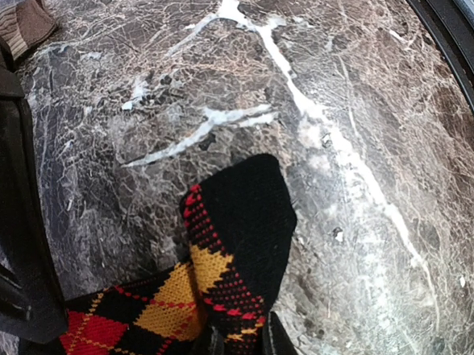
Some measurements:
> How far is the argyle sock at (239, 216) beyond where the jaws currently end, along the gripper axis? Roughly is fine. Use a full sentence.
Counting only the direction the gripper points, the argyle sock at (239, 216) is ahead of the jaw tips by 0.01 metres.
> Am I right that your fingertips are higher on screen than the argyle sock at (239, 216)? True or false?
False.
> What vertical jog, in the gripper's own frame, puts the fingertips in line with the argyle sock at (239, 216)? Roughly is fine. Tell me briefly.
Move 0.04 metres up.
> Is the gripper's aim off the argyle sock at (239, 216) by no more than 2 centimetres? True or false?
False.
